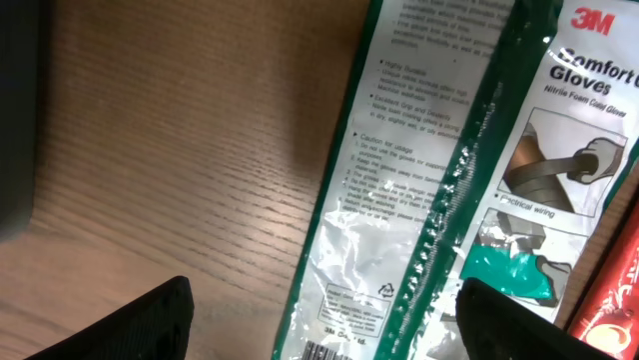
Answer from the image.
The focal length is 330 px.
Robot, how far are your fingertips from the package seen at column 449, row 180 (centimetres)?
8.9 cm
